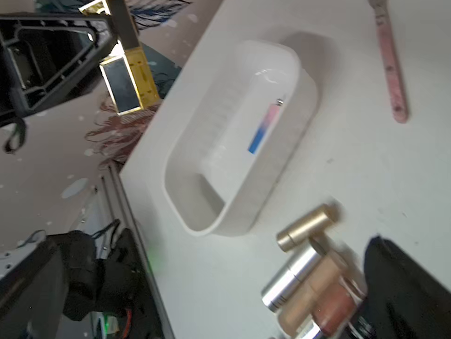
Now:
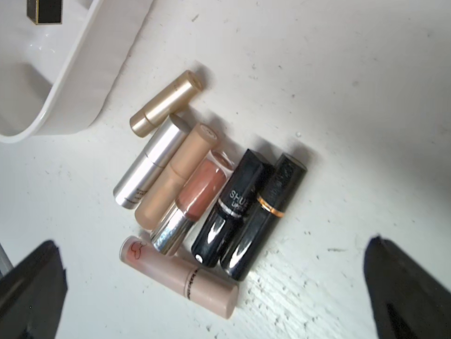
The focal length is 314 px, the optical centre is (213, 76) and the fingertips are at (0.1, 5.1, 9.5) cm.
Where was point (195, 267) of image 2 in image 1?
out of view
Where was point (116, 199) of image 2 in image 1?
[263, 300]
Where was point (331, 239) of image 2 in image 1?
out of view
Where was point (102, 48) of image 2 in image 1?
[259, 175]
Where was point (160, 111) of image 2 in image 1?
[301, 233]
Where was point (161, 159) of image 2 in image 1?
[300, 274]
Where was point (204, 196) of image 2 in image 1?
[336, 316]
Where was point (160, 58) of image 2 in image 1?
[301, 189]
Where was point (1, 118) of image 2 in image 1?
[187, 215]
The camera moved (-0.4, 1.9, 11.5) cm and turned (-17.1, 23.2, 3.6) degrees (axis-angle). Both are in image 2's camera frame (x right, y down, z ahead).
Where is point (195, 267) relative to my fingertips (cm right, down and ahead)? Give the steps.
Match in image 1: out of view, so can't triangulate
Depth ≈ 21.4 cm
Right of the camera ≈ -1.3 cm
Down from the camera ≈ 12.1 cm
From the fingertips = (right, down, depth) - fingertips = (-1.3, 12.1, 21.4) - (0.1, 5.1, 9.5) = (-1.4, 7.0, 11.9) cm
Between the fingers? no
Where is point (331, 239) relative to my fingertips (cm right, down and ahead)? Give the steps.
Match in image 1: out of view, so can't triangulate
Depth ≈ 19.1 cm
Right of the camera ≈ 7.2 cm
Down from the camera ≈ 9.2 cm
From the fingertips = (right, down, depth) - fingertips = (7.2, 9.2, 19.1) - (0.1, 5.1, 9.5) = (7.1, 4.1, 9.6) cm
Between the fingers? no
